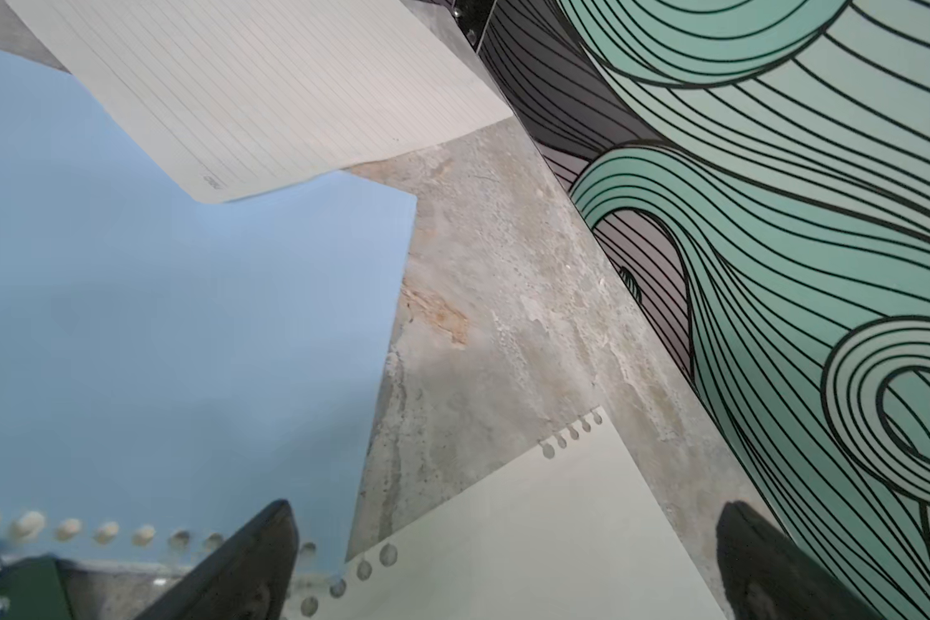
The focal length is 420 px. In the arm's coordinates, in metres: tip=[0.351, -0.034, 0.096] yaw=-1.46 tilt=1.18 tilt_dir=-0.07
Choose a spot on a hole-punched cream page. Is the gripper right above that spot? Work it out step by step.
Hole-punched cream page: pixel (505, 606)
Going straight down, the gripper lands at: (401, 578)
Offset right in the image ≈ 0.045 m
Offset up in the image ≈ -0.007 m
Image right, in the arm's axes = (cos(yaw), sin(yaw)) = (cos(-1.46), sin(-1.46)) = (0.111, -0.994)
Image up, in the arm's axes = (-sin(yaw), cos(yaw)) = (0.994, 0.111)
Move = offset right × image right + offset up × image up = 0.045 × (0.111, -0.994) + (-0.007) × (0.994, 0.111) = (-0.002, -0.046) m
Target = tip + move = (0.351, -0.034) + (-0.002, -0.046) = (0.349, -0.080) m
Distance to move = √((-0.002)² + (-0.046)²) = 0.046 m
Lined up (within 0.02 m)? 0.046 ≥ 0.02, so no
